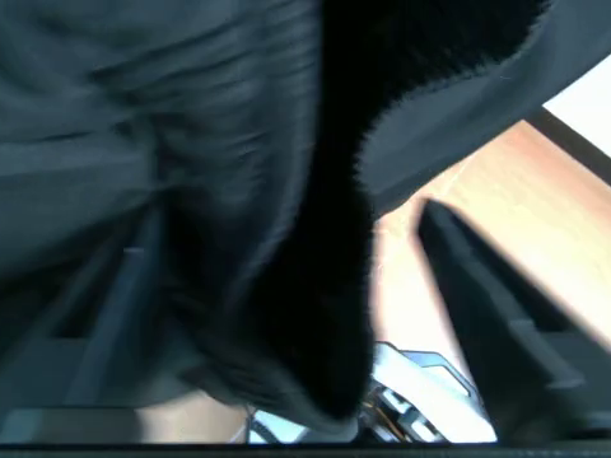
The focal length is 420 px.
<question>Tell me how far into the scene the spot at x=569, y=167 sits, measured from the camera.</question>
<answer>1446 millimetres</answer>
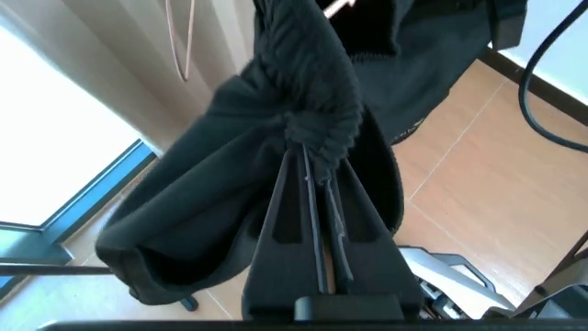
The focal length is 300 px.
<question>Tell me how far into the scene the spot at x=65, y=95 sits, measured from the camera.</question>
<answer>928 millimetres</answer>
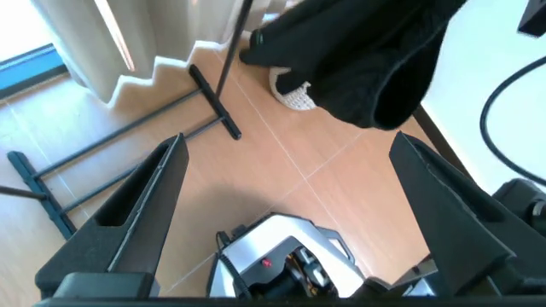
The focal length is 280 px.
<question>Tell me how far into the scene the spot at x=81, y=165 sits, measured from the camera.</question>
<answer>1047 millimetres</answer>
